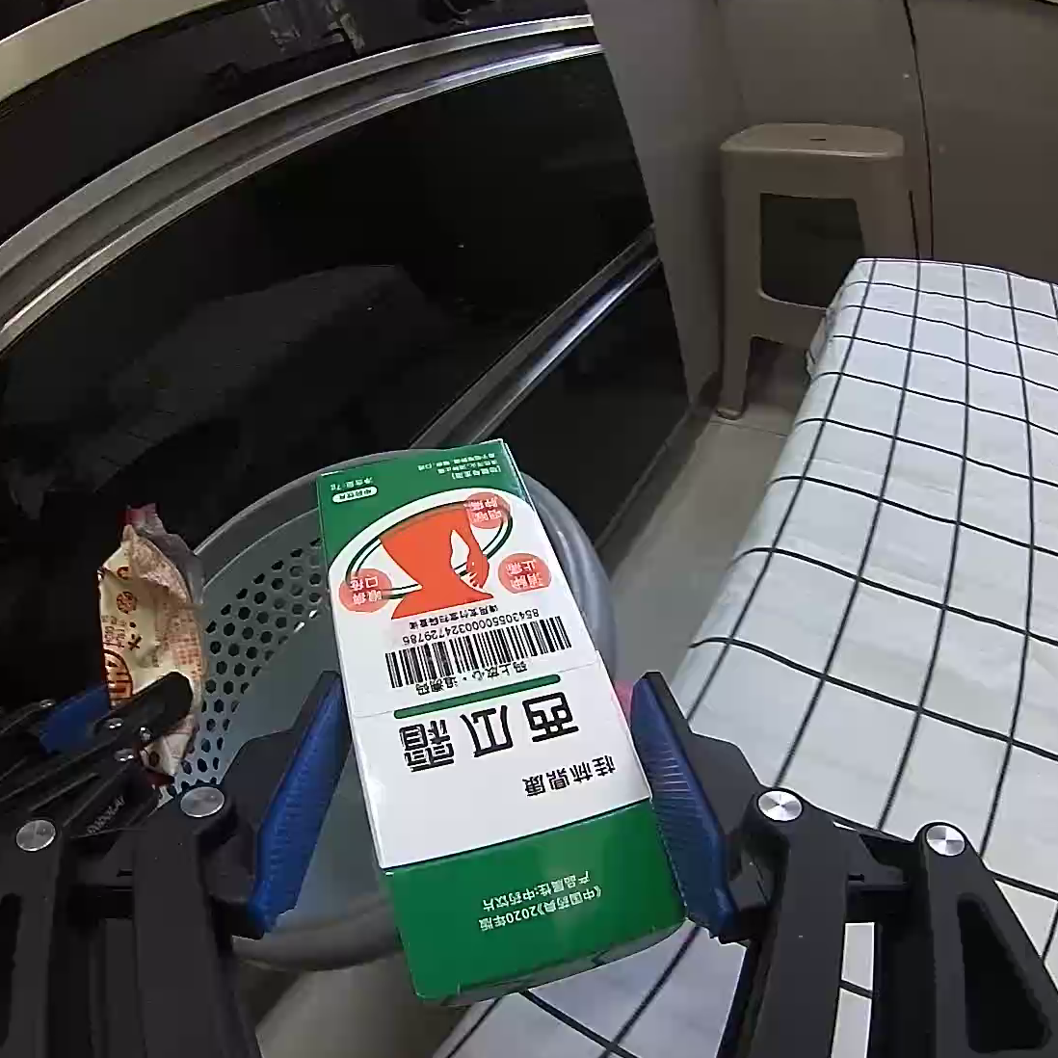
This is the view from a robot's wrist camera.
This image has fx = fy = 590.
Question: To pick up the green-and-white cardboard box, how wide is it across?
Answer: 5.0 cm

